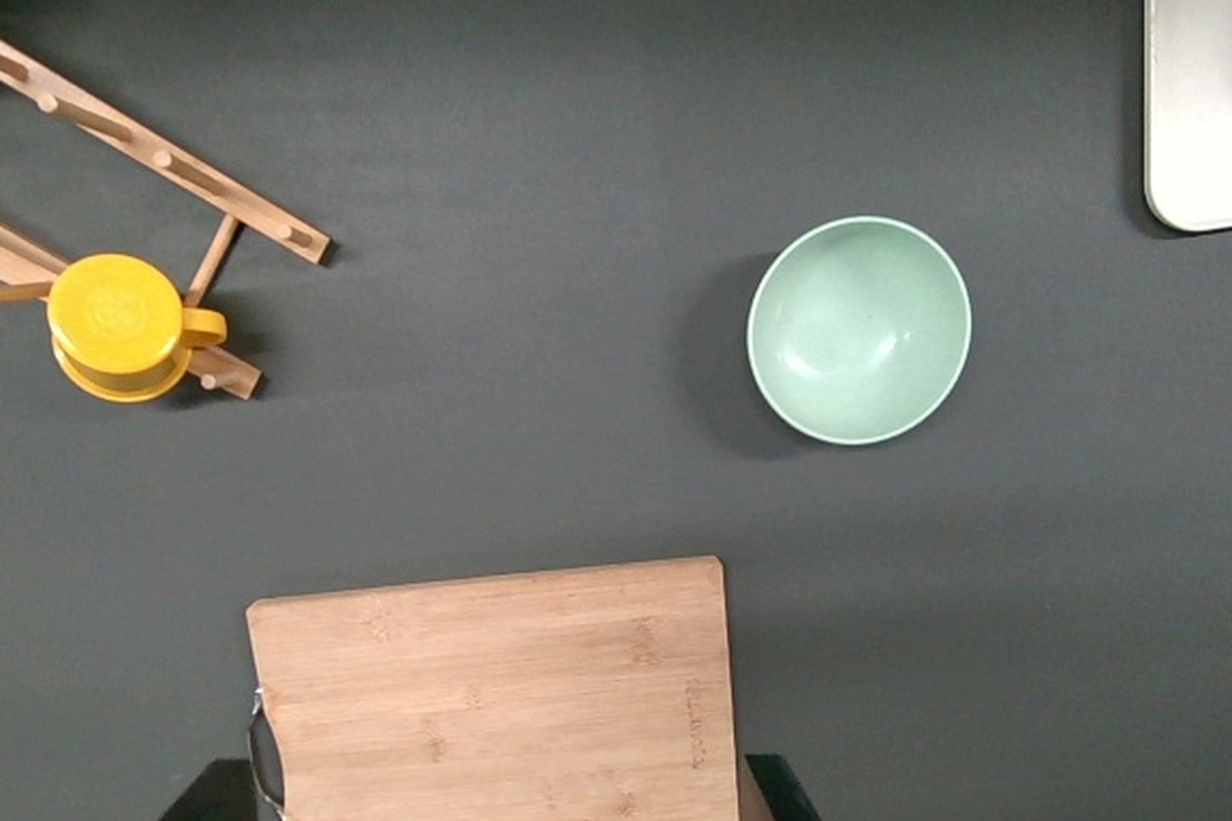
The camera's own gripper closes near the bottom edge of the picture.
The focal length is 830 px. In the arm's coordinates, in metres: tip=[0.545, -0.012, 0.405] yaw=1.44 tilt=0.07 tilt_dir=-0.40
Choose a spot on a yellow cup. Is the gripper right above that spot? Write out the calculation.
Yellow cup: pixel (127, 336)
Where the gripper would land: (551, 491)
Error right in the image ≈ -0.225 m
Error up in the image ≈ 0.108 m
Image right, in the arm's axes = (cos(yaw), sin(yaw)) = (cos(1.44), sin(1.44)) = (0.130, 0.991)
Image up, in the arm's axes = (-sin(yaw), cos(yaw)) = (-0.991, 0.130)
Move = error right × image right + error up × image up = -0.225 × (0.130, 0.991) + 0.108 × (-0.991, 0.130) = (-0.136, -0.209) m
Target = tip + move = (0.545, -0.012) + (-0.136, -0.209) = (0.409, -0.221) m
Distance to move = √((-0.136)² + (-0.209)²) = 0.249 m
Lined up (within 0.02 m)? 0.249 ≥ 0.02, so no
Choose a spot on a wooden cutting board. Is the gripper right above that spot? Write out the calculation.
Wooden cutting board: pixel (488, 734)
Where the gripper would land: (551, 491)
Error right in the image ≈ -0.047 m
Error up in the image ≈ -0.172 m
Image right, in the arm's axes = (cos(yaw), sin(yaw)) = (cos(1.44), sin(1.44)) = (0.130, 0.991)
Image up, in the arm's axes = (-sin(yaw), cos(yaw)) = (-0.991, 0.130)
Move = error right × image right + error up × image up = -0.047 × (0.130, 0.991) + (-0.172) × (-0.991, 0.130) = (0.164, -0.069) m
Target = tip + move = (0.545, -0.012) + (0.164, -0.069) = (0.709, -0.081) m
Distance to move = √(0.164² + (-0.069)²) = 0.178 m
Lined up (within 0.02 m)? 0.178 ≥ 0.02, so no
